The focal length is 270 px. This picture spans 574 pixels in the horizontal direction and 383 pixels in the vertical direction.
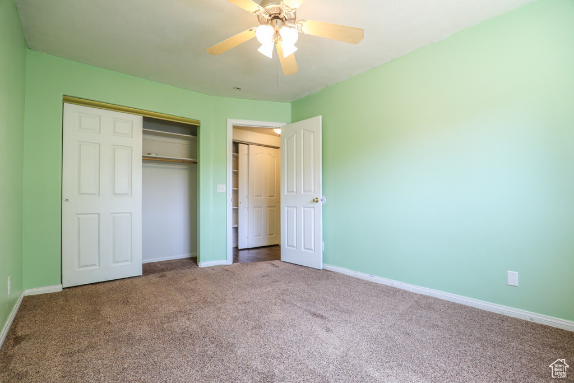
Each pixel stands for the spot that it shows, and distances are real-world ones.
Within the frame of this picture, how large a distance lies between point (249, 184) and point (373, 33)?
355 centimetres

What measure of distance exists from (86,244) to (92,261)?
0.68 ft

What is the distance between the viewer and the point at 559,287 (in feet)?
6.56

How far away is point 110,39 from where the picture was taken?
255cm

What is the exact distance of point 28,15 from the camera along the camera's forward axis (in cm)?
222

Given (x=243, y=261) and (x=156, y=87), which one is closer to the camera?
(x=156, y=87)

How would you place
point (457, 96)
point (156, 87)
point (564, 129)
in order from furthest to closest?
point (156, 87), point (457, 96), point (564, 129)

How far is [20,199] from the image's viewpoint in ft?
8.21

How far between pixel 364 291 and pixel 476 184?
1450mm

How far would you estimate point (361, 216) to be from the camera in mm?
3287

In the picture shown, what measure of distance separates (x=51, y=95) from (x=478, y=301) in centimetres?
458

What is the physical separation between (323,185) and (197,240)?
6.57 ft

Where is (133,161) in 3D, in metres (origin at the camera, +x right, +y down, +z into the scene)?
(-1.91, -0.38, 3.35)

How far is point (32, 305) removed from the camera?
7.83 feet

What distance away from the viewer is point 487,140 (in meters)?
2.31

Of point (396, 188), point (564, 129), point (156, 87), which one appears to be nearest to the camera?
point (564, 129)

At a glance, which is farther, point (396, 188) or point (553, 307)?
point (396, 188)

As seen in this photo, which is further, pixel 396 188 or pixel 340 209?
pixel 340 209

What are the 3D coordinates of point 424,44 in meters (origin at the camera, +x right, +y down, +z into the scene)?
(1.35, -1.44, 2.66)

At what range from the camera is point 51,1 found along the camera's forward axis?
207cm

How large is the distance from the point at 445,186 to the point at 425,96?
0.92m

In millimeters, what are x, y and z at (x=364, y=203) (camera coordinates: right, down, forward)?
(927, 142, 3254)

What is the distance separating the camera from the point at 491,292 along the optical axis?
7.51ft
